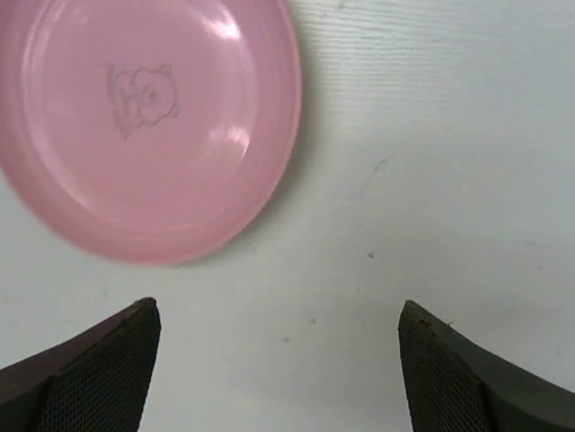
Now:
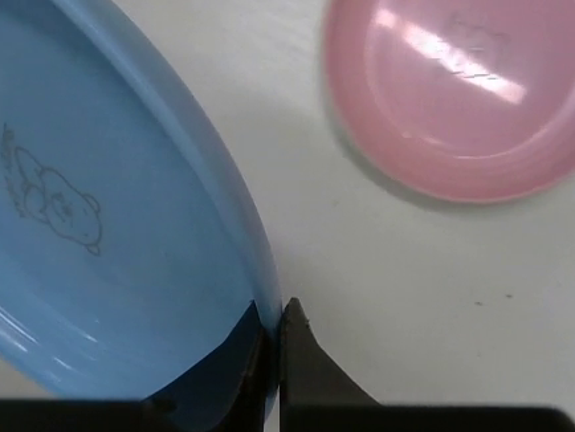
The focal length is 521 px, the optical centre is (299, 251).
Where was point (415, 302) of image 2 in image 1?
[221, 364]
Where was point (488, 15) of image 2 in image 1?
[140, 53]
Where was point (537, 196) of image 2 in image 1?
[282, 210]
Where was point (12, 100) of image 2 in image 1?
out of view
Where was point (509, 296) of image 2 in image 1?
[308, 321]
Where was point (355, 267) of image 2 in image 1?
hidden
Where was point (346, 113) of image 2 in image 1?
[55, 216]
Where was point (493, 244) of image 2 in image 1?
[265, 277]
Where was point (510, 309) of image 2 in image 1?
[316, 334]
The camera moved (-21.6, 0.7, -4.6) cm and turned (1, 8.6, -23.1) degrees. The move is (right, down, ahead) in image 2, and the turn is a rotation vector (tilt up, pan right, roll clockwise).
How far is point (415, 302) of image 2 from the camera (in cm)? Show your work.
Same point in image 1: (221, 364)
Lens distortion: small
With the camera's turn undone = (221, 364) rotated by (-1, -8.6, 23.1) degrees = (98, 321)
Parallax in x = 98 - 415 = -317 px
Pixels from centre = 98 - 299 = -201 px
Depth = (focal length × move right - pixels from centre × move ahead) / parallax = (521 × (-21.6) - (-201) × (-4.6)) / (-317) = (-11253.6 - 924.6) / (-317) = -12178.2 / (-317) = 38.4 cm
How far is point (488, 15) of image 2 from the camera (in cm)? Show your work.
Same point in image 1: (140, 53)
Lens distortion: small
With the camera's turn undone = (140, 53) rotated by (-1, -8.6, 23.1) degrees = (148, -10)
Parallax in x = 148 - 488 = -340 px
Pixels from centre = 148 - 299 = -151 px
Depth = (focal length × move right - pixels from centre × move ahead) / parallax = (521 × (-21.6) - (-151) × (-4.6)) / (-340) = (-11253.6 - 694.6) / (-340) = -11948.2 / (-340) = 35.1 cm
